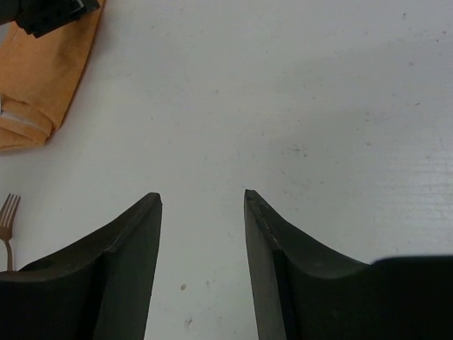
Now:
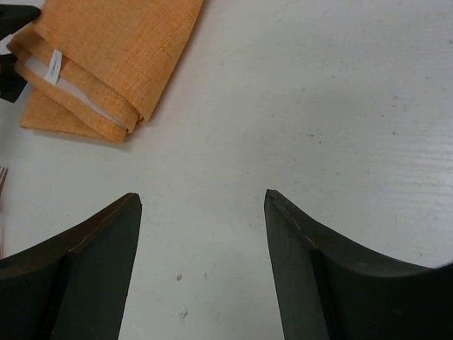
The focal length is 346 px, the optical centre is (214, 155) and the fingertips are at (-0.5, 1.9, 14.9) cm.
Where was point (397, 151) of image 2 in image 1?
[372, 160]
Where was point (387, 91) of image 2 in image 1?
[360, 108]
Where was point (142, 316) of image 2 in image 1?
[149, 327]
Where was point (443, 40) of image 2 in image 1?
[405, 62]
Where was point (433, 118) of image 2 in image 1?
[400, 129]
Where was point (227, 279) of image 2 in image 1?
[227, 285]
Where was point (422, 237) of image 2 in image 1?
[398, 234]
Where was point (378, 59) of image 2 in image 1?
[351, 81]
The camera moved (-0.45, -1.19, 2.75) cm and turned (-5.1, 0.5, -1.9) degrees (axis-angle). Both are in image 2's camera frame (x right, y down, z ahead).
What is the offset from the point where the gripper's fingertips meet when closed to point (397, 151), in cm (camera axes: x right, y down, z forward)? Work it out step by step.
Match in image 1: (372, 160)
Lens distortion: small
Without the rotation = (372, 160) rotated by (5.1, -0.5, 1.9) degrees = (369, 134)
Parallax in x = 369 − 397 = -28 px
Pixels from centre = 369 − 214 = 155 px
Depth = (focal length × move right − pixels from centre × move ahead) ÷ parallax = (346 × (-0.45) − 155 × 2.75) ÷ (-28) = (-155.7 − 426.25) ÷ (-28) = -581.95 ÷ (-28) = 20.8 cm
Right of the camera ≈ 11.2 cm
Down from the camera ≈ -0.2 cm
Offset = (right, down, depth) − fingertips = (11.2, -0.2, 20.8) − (-0.5, 1.9, 14.9) = (11.7, -2.1, 5.9) cm
Would the fingertips close on that exact spot? no
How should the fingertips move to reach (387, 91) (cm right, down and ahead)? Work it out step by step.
Match in image 1: (360, 108)
Lens distortion: small
Without the rotation = (360, 108) rotated by (5.1, -0.5, 1.9) degrees = (361, 81)
Parallax in x = 361 − 387 = -26 px
Pixels from centre = 361 − 214 = 147 px
Depth = (focal length × move right − pixels from centre × move ahead) ÷ parallax = (346 × (-0.45) − 147 × 2.75) ÷ (-26) = (-155.7 − 404.25) ÷ (-26) = -559.95 ÷ (-26) = 21.5 cm
Right of the camera ≈ 10.9 cm
Down from the camera ≈ -4.0 cm
Offset = (right, down, depth) − fingertips = (10.9, -4.0, 21.5) − (-0.5, 1.9, 14.9) = (11.4, -5.9, 6.6) cm
Would the fingertips close on that exact spot? no
